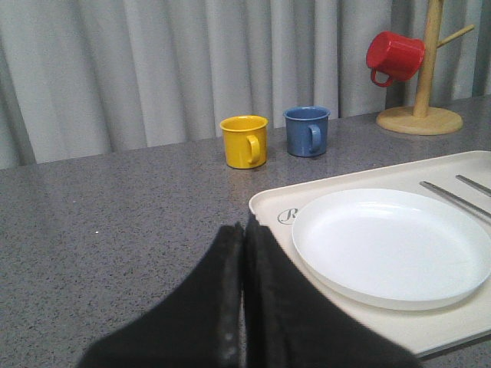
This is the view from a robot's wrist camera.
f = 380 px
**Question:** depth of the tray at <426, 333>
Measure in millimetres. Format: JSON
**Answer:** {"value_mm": 292}

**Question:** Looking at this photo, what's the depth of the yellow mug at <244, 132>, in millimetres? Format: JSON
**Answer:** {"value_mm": 576}

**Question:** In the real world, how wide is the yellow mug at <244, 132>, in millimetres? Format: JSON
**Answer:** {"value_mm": 68}

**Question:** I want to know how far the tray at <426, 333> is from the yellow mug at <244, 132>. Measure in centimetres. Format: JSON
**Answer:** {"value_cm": 36.6}

